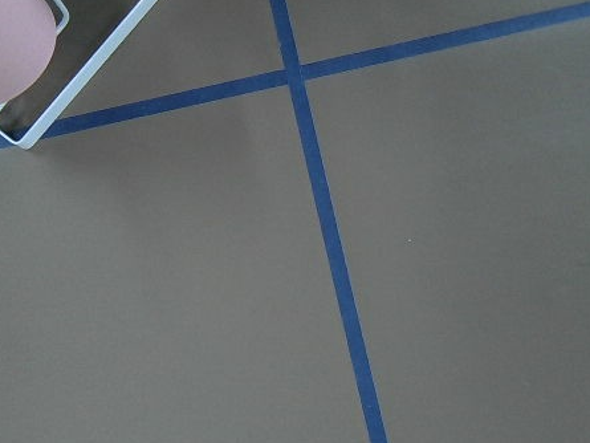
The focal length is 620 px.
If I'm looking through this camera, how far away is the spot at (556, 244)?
About 14.6 in.
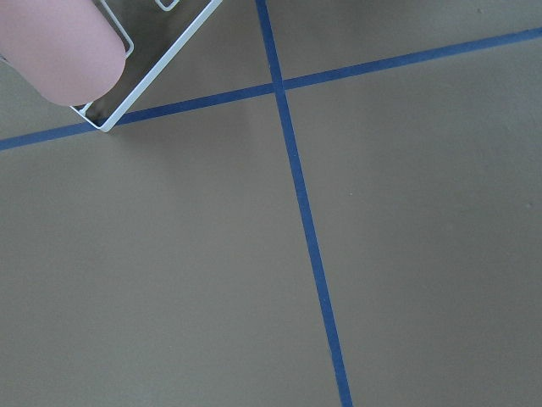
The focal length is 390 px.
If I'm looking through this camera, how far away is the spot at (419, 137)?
About 14.6 in.
